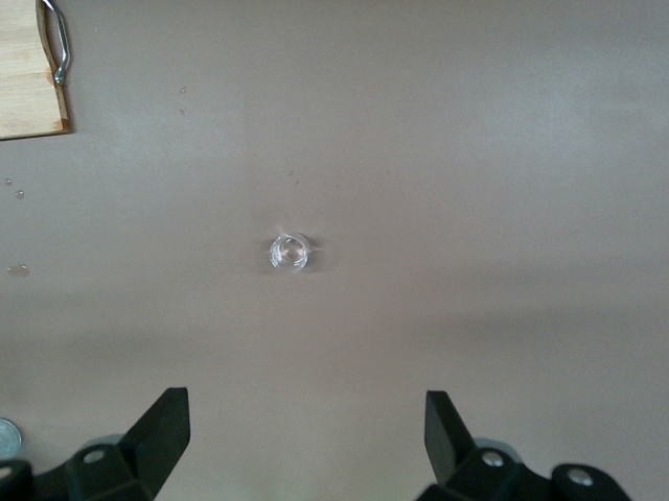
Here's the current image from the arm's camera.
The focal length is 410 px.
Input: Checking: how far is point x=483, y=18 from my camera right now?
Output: about 51.7 centimetres
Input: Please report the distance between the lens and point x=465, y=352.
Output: about 59.4 centimetres
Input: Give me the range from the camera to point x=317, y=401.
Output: about 61.1 centimetres
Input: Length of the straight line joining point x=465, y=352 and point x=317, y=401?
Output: about 23.4 centimetres
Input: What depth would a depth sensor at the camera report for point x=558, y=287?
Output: about 57.5 centimetres
